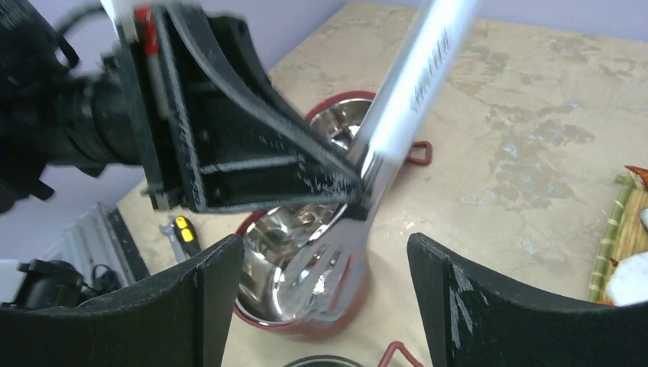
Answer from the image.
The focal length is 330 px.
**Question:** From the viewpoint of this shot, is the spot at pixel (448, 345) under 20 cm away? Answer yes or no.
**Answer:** Yes

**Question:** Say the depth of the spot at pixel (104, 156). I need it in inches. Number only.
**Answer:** 7

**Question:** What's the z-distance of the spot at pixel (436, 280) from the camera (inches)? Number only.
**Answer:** 4

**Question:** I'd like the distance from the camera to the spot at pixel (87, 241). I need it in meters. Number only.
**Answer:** 0.61

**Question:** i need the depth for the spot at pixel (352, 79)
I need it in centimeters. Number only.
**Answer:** 62

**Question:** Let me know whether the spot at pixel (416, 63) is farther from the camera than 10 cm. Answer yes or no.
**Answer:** Yes

